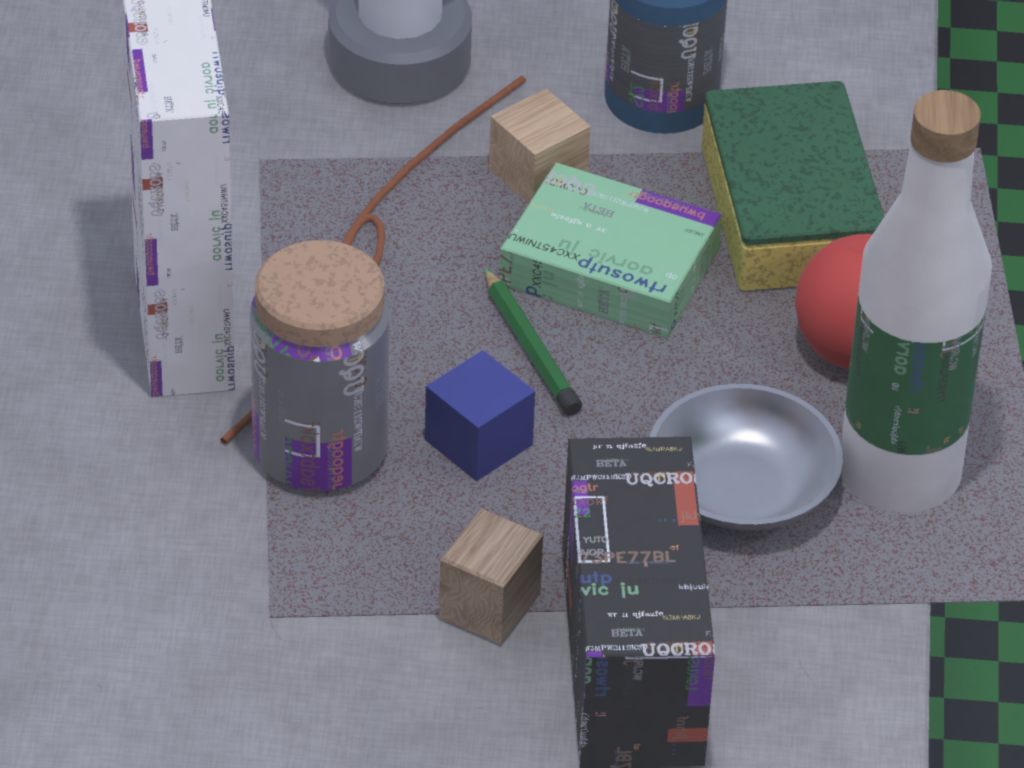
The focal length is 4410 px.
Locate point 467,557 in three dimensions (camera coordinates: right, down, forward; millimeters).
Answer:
(-21, 80, 2037)

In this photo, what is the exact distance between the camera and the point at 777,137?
2.25 metres

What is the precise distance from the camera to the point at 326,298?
2053 millimetres

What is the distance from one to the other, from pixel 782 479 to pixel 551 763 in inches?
8.26

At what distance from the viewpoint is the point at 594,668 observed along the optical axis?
6.414 feet

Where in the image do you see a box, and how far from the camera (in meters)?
(180, 194), 2.071 meters

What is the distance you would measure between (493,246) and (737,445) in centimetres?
18.5

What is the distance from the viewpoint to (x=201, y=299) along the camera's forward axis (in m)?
2.12

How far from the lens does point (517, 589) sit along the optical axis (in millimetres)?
2046

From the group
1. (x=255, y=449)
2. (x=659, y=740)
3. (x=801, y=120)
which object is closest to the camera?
(x=659, y=740)

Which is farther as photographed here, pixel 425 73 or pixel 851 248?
pixel 425 73

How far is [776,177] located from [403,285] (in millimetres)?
197

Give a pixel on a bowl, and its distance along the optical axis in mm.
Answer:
(755, 454), 2142 mm

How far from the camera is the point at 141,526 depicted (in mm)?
2103

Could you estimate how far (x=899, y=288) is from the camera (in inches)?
79.74

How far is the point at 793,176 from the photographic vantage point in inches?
87.91

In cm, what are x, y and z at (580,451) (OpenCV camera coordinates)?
(3.2, 3.1, 203.7)

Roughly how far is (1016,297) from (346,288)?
1.52 meters

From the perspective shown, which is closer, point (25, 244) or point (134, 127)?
point (134, 127)
